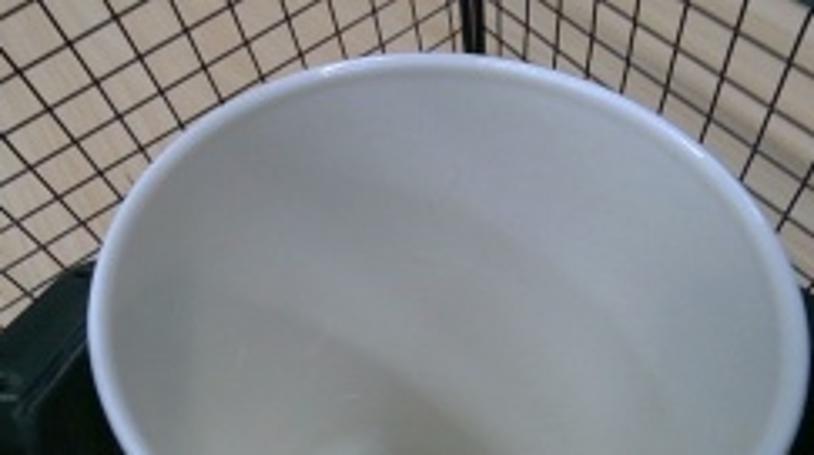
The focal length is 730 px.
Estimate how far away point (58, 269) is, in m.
0.284
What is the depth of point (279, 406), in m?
0.109
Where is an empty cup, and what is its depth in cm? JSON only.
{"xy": [440, 342], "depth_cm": 11.5}
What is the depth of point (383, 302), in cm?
10.9
